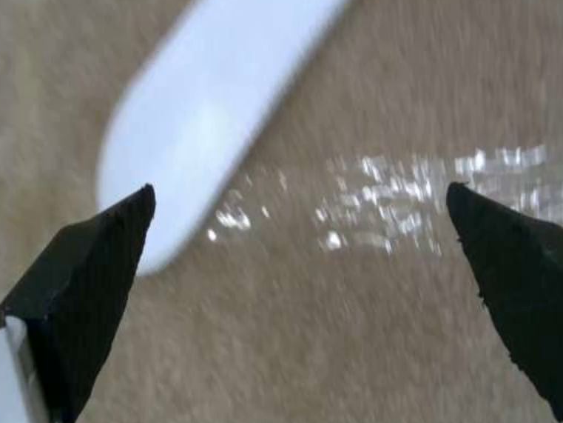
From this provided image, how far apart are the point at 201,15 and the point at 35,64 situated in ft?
0.67

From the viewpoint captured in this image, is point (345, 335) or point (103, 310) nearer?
point (103, 310)

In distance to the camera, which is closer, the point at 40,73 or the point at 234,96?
the point at 234,96

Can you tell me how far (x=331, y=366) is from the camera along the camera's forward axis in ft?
0.78

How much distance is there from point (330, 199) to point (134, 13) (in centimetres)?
21.1

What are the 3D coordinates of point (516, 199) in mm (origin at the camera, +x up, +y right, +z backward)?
(5, 128, -199)

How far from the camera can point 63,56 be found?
0.34 metres

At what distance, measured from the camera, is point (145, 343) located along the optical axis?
0.29 meters

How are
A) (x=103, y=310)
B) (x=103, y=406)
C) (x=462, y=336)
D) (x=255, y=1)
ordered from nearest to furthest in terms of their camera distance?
(x=103, y=310) < (x=462, y=336) < (x=255, y=1) < (x=103, y=406)

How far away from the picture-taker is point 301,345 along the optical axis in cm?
24.4

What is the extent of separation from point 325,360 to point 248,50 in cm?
16.8

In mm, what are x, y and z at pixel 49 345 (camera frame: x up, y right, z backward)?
(-20, -46, -71)

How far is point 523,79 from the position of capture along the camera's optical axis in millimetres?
199

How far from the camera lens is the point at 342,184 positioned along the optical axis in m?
0.23

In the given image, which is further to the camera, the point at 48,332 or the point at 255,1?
the point at 255,1

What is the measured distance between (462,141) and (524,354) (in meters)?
0.14

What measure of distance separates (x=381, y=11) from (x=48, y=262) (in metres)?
0.21

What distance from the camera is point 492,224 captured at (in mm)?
98

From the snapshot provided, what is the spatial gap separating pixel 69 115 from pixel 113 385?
7.48 inches

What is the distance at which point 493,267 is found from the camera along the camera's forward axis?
0.324 ft

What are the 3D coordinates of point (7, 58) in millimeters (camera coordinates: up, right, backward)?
(123, -294, -374)

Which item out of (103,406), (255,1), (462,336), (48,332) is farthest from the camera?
(103,406)

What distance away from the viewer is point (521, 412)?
19.7cm
